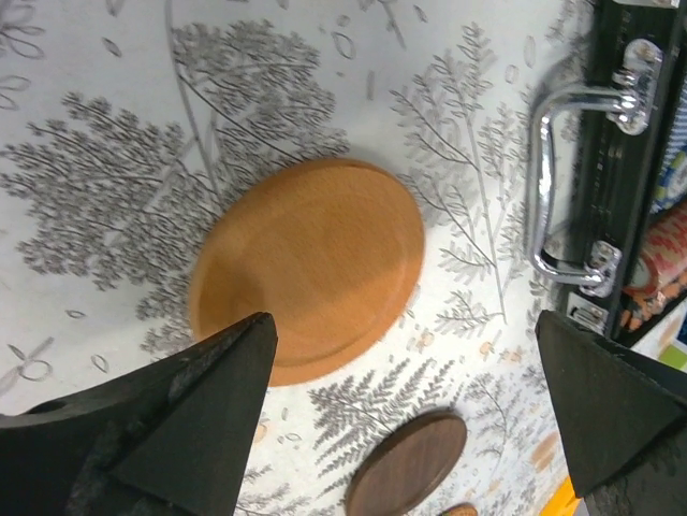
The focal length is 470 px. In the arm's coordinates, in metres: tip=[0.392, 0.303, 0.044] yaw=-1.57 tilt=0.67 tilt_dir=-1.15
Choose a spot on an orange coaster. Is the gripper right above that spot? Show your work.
Orange coaster: at (310, 258)
Going straight down, the gripper lands at: (354, 272)
Error right in the image: about -0.016 m
Error up in the image: about 0.013 m
Image right, in the arm's axes = (cos(yaw), sin(yaw)) = (cos(-1.57), sin(-1.57)) = (0.001, -1.000)
Image up, in the arm's axes = (-sin(yaw), cos(yaw)) = (1.000, 0.001)
Move = error right * image right + error up * image up = -0.016 * (0.001, -1.000) + 0.013 * (1.000, 0.001) = (0.013, 0.016) m
Target = tip + move = (0.392, 0.303) + (0.013, 0.016) = (0.405, 0.319) m
Distance to move = sqrt(0.013^2 + 0.016^2) = 0.021 m
Lined up (within 0.02 m)? 0.021 >= 0.02, so no
